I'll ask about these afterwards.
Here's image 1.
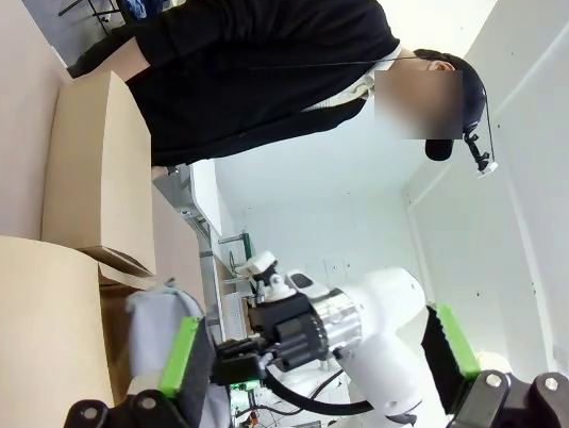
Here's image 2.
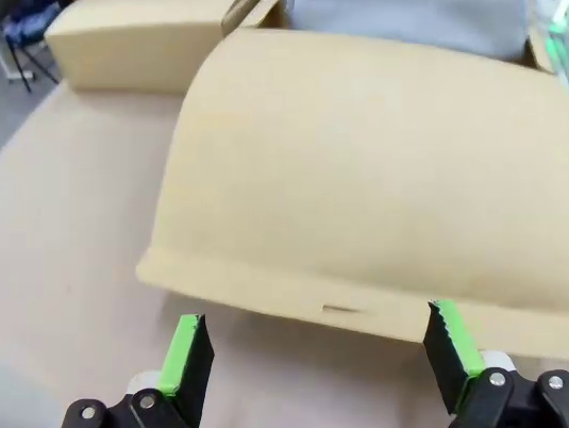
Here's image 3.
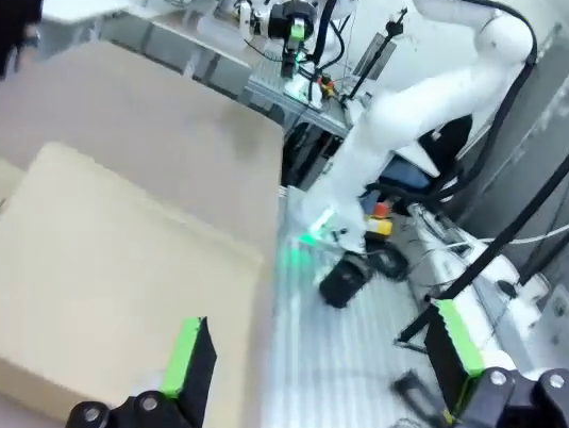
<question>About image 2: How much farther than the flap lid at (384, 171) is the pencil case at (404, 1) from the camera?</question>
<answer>That's about 0.08 m.</answer>
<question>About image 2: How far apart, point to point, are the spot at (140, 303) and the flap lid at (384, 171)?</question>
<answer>Best guess: 0.18 m.</answer>
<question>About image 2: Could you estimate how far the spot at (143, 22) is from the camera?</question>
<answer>Depth: 0.30 m.</answer>
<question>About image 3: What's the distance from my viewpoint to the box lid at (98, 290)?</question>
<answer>Around 0.27 m.</answer>
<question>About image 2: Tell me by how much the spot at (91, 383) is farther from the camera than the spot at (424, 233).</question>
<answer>Around 0.05 m deeper.</answer>
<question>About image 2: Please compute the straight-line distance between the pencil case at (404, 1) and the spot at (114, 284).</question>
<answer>approx 0.31 m</answer>
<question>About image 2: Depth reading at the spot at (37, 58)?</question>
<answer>The camera is 1.96 m from the spot at (37, 58).</answer>
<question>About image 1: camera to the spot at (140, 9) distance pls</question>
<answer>It's 1.91 m away.</answer>
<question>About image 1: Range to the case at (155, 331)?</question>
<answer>It's about 0.40 m away.</answer>
